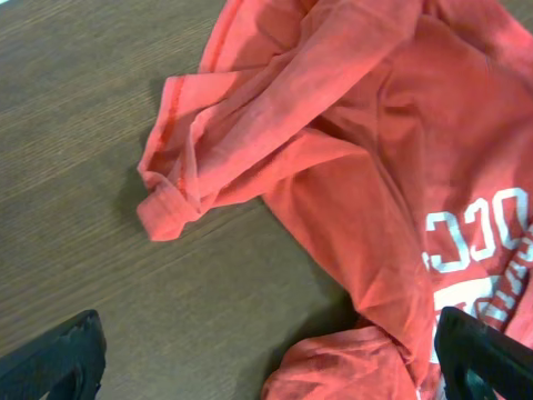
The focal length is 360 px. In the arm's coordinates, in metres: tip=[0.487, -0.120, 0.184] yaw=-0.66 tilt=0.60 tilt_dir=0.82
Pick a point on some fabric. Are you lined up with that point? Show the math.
Fabric: at (366, 110)
Spot straight below the gripper: (254, 278)
Offset right in the image ≈ 0.085 m
Offset up in the image ≈ 0.132 m
Image right, in the arm's axes = (cos(yaw), sin(yaw)) = (cos(-0.66), sin(-0.66)) = (0.790, -0.613)
Image up, in the arm's axes = (-sin(yaw), cos(yaw)) = (0.613, 0.790)
Move = offset right × image right + offset up × image up = 0.085 × (0.790, -0.613) + 0.132 × (0.613, 0.790) = (0.148, 0.052) m
New position = tip + move = (0.487, -0.120) + (0.148, 0.052) = (0.635, -0.068) m
Length of the move = √(0.148² + 0.052²) = 0.157 m
Lined up (within 0.02 m)? 0.157 ≥ 0.02, so no
